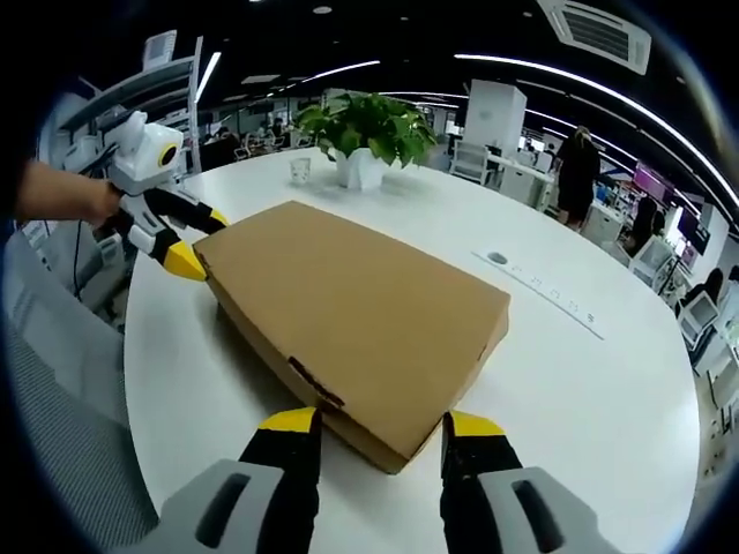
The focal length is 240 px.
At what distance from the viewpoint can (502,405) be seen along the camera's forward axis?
202mm

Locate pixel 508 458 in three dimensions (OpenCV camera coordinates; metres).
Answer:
(0.045, 0.056, 0.062)

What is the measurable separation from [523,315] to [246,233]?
36.5 cm

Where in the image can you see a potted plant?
(364, 133)

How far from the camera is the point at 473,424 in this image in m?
0.088

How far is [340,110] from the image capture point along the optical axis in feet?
1.430

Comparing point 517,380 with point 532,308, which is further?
point 532,308

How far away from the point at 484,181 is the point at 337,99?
2.841m

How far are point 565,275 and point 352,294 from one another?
48.9 centimetres

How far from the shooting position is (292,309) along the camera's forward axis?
14.5cm

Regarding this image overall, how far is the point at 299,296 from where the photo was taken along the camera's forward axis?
15.5cm

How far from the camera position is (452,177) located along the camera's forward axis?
97.1cm

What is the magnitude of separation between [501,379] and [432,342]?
151mm

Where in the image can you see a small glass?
(300, 171)

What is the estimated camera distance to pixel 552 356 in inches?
9.85

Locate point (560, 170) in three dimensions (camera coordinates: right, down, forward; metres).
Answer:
(1.902, -1.329, 1.776)

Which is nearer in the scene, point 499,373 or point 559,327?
point 499,373

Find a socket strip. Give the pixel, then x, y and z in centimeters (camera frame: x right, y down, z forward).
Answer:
(543, 289), at (28.8, -1.3, 36.0)

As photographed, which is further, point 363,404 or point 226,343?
point 226,343

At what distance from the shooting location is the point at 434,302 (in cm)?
15.6
